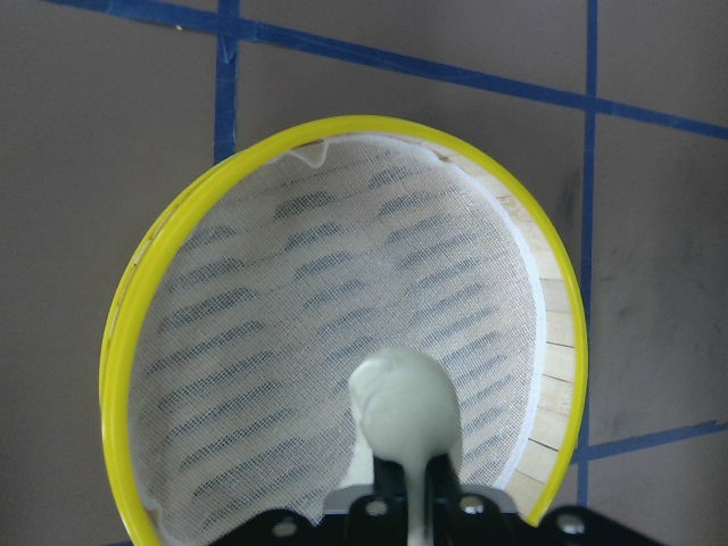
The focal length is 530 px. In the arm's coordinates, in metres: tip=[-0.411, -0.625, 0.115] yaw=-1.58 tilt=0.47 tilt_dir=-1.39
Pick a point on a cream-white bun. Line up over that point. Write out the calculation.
Cream-white bun: pixel (402, 412)
Spot straight below the gripper: (299, 392)
Gap right in the image ≈ -0.006 m (as if seen from straight overhead; perspective puts the point's pixel right of the landing spot)
Gap up in the image ≈ 0.018 m (as if seen from straight overhead; perspective puts the point's pixel below the landing spot)
Image right, in the arm's axes = (cos(yaw), sin(yaw)) = (cos(-1.58), sin(-1.58)) = (-0.009, -1.000)
Image up, in the arm's axes = (-sin(yaw), cos(yaw)) = (1.000, -0.009)
Move = gap right × image right + gap up × image up = -0.006 × (-0.009, -1.000) + 0.018 × (1.000, -0.009) = (0.018, 0.006) m
Goal = tip + move = (-0.411, -0.625) + (0.018, 0.006) = (-0.393, -0.619) m
Length of the move = √(0.018² + 0.006²) = 0.019 m
Lined up already (within 0.02 m)? 0.019 < 0.02, so yes
